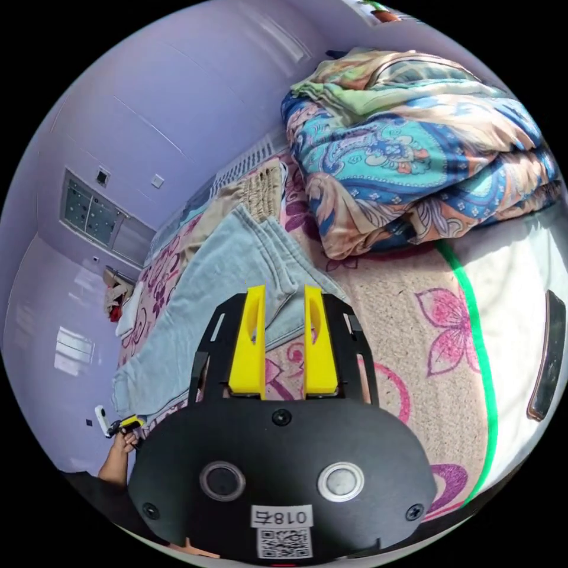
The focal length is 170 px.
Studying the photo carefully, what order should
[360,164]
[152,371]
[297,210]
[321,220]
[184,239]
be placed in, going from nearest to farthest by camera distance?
[360,164]
[321,220]
[297,210]
[152,371]
[184,239]

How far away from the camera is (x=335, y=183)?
0.168m

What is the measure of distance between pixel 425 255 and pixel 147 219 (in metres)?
1.893

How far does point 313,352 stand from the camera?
74mm

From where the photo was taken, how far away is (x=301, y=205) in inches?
12.59

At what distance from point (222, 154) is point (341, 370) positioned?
132.1 centimetres

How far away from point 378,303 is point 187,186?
145.1 cm

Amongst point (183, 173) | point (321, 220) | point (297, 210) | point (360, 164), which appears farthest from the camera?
point (183, 173)

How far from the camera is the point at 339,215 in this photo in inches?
6.55

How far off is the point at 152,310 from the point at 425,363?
82.4cm

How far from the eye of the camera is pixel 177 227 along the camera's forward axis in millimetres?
888

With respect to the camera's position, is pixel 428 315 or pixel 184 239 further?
pixel 184 239

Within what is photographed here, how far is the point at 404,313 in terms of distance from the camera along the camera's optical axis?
0.529ft

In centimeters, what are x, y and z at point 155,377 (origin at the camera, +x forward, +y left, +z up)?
(38.3, 40.3, -26.6)

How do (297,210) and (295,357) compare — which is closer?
(295,357)

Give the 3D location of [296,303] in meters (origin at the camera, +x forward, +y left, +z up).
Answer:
(0.241, -0.014, -0.019)

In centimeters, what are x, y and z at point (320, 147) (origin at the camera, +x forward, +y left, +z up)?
(20.7, -5.6, 23.1)

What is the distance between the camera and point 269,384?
0.696 feet

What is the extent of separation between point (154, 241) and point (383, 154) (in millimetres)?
1681

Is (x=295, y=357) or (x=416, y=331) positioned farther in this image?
(x=295, y=357)

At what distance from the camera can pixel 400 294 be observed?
170mm

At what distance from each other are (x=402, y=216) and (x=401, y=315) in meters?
0.112

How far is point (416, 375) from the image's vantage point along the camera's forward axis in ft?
0.435
